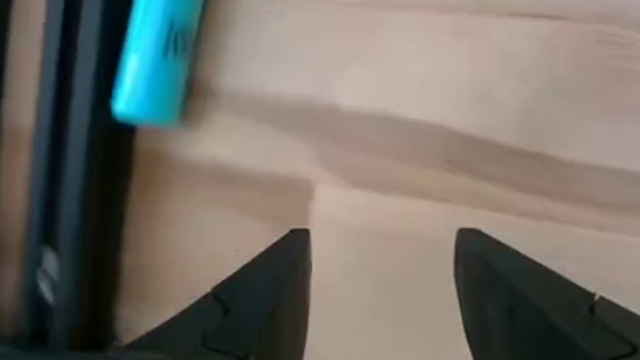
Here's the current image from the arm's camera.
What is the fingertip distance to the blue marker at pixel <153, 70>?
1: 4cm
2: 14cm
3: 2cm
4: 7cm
4: 7cm
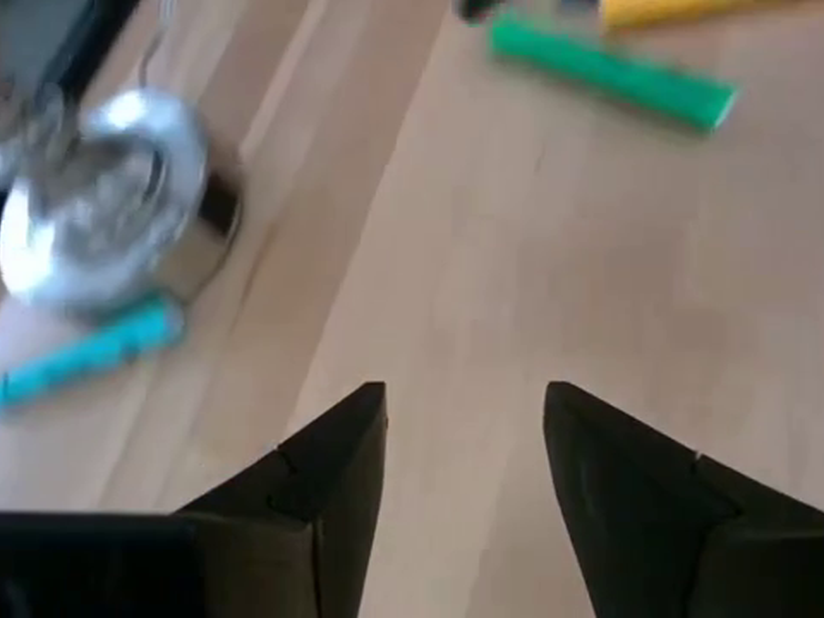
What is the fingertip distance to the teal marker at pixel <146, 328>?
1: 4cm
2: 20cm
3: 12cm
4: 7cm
2: 20cm
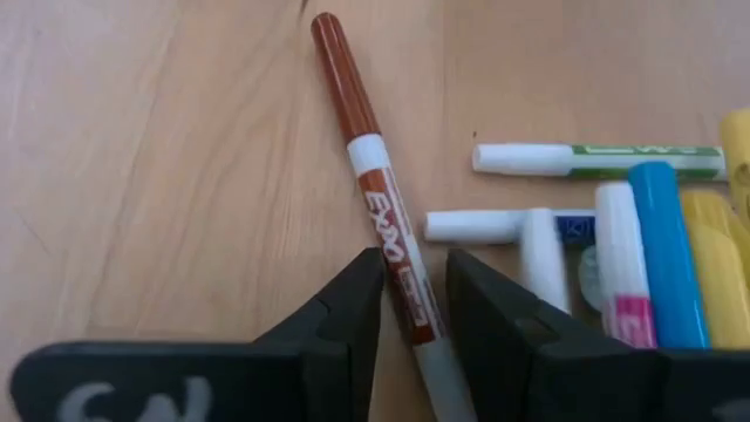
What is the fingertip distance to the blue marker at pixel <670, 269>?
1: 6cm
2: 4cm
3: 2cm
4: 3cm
1: 6cm
